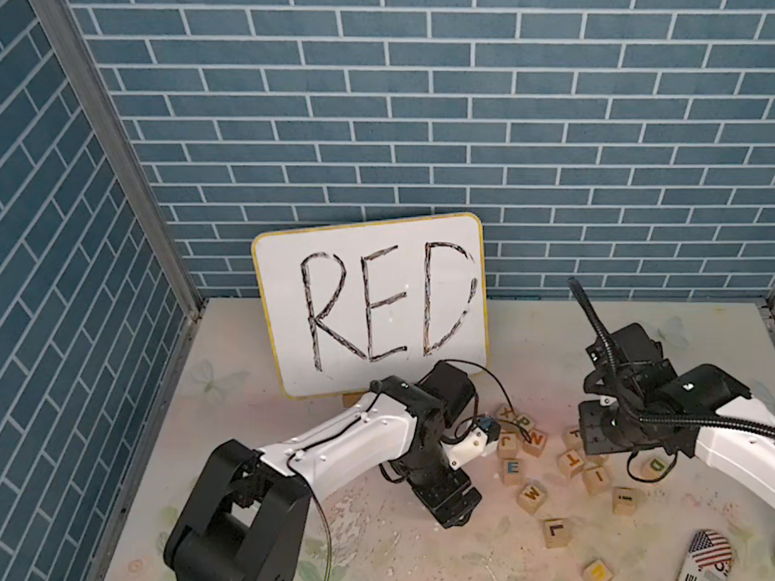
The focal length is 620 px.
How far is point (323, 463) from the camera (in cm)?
54.2
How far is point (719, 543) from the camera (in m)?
0.90
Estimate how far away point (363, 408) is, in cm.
62.8
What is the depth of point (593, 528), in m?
0.93
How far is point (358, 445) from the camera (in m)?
0.59
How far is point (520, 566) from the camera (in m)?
0.90
